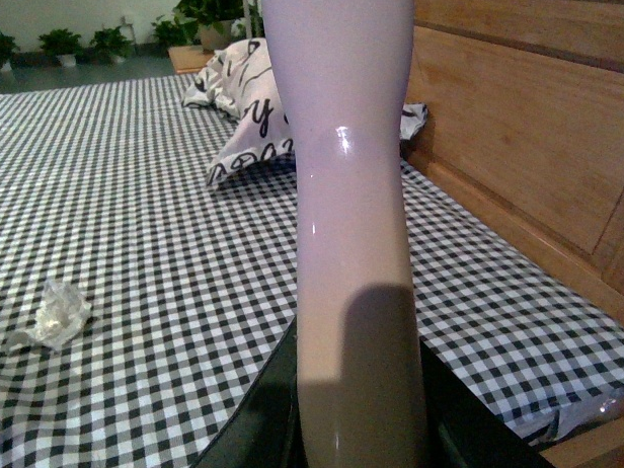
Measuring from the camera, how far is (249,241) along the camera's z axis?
0.602 metres

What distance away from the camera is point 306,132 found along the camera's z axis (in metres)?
0.091

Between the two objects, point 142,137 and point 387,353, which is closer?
point 387,353

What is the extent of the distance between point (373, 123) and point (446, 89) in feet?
2.313

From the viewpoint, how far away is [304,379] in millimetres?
72

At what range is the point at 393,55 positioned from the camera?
0.094 m

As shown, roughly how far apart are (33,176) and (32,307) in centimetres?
41.8

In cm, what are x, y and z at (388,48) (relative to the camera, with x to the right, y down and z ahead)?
(1.8, -4.3, 9.3)

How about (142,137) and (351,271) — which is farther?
(142,137)

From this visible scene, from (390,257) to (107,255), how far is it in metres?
0.589

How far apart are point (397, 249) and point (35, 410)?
0.438 metres

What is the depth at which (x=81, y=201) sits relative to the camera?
71.1cm

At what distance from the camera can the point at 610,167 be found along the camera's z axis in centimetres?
46.1

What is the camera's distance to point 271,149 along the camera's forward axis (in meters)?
0.730

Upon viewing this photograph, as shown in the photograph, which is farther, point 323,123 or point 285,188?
point 285,188

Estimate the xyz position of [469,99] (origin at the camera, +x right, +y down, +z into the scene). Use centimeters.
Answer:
(26.0, -22.1, 66.4)

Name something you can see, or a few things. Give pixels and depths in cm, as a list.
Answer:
- pale handle (342,193): 8.1 cm

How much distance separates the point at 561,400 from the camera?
38.5 cm
